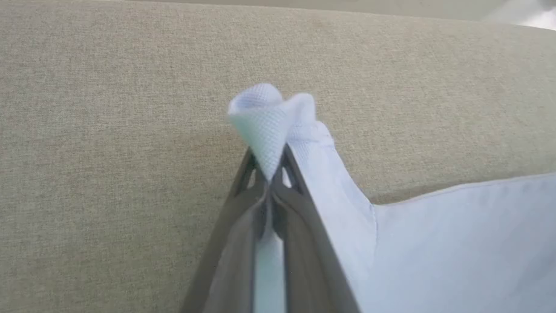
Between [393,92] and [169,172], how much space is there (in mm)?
207

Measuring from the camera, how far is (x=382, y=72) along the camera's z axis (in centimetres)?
27.6

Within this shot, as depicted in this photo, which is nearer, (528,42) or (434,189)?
(434,189)

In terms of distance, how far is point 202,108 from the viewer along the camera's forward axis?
8.17 inches

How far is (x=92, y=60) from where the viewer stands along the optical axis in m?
0.192

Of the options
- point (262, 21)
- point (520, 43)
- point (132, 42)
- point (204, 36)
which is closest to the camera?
point (132, 42)

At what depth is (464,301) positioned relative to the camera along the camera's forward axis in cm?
23.8

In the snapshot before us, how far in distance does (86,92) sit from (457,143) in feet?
1.016

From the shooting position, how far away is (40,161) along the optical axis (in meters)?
0.167

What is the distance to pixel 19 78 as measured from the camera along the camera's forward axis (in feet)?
0.570

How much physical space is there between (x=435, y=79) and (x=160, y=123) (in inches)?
10.34

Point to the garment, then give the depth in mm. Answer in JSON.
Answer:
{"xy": [477, 261], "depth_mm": 250}

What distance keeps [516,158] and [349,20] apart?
215mm

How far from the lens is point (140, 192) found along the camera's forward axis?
181 millimetres

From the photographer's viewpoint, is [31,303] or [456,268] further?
[456,268]

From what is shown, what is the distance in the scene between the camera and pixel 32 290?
153 millimetres

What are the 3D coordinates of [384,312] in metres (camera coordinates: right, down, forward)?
(0.074, 0.109, 0.220)

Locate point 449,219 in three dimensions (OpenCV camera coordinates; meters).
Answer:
(0.139, 0.050, 0.252)
